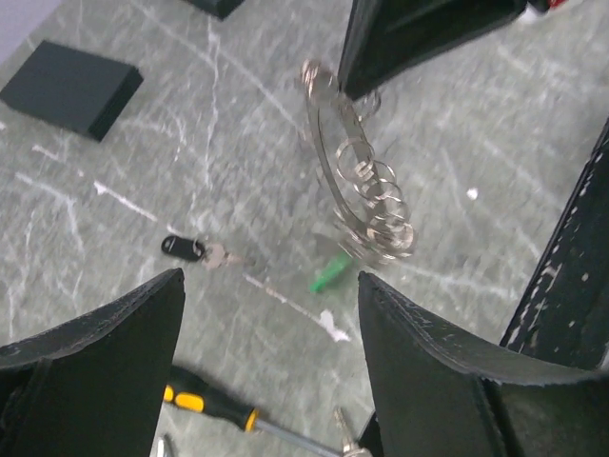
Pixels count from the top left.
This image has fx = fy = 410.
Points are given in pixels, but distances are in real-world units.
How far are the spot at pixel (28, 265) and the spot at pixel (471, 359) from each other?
Approximately 47.7 cm.
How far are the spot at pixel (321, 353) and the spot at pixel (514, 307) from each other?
Approximately 16.2 cm.
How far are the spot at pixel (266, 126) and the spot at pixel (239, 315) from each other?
Approximately 20.5 cm.
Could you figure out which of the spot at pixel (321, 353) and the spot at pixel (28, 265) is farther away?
The spot at pixel (28, 265).
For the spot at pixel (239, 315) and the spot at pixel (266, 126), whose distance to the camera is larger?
The spot at pixel (266, 126).
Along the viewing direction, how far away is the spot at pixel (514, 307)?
Approximately 34.0 cm.
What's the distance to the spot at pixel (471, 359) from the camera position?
Approximately 7.3 cm.
